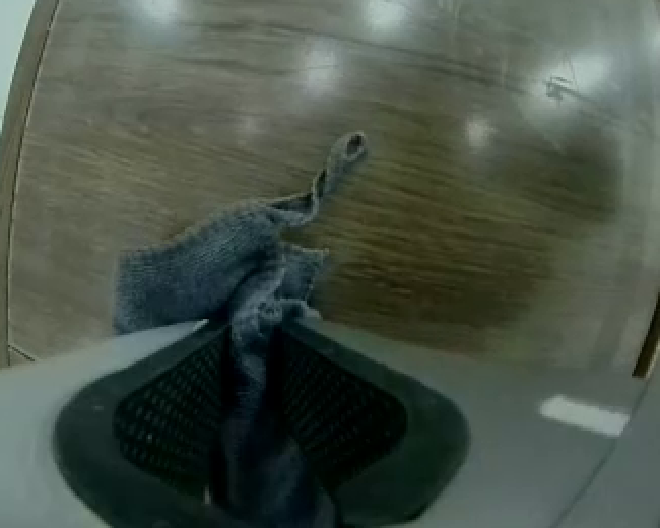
The surface at x=161, y=303 nearer to the lens than the surface at x=392, y=334? Return a boolean.
=> True
Work out how far the surface at x=169, y=72 is from the camera's viewpoint.
=> 96 millimetres
Is the surface at x=210, y=141 more distant from the camera than 50 millimetres? Return a boolean.
=> True
What's the distance from my viewpoint to the surface at x=76, y=277?
=> 115 millimetres
Distance of the surface at x=244, y=169 from the lens?
=> 111 millimetres
how far away is the surface at x=392, y=57 from the camera in this shot
=> 107 millimetres
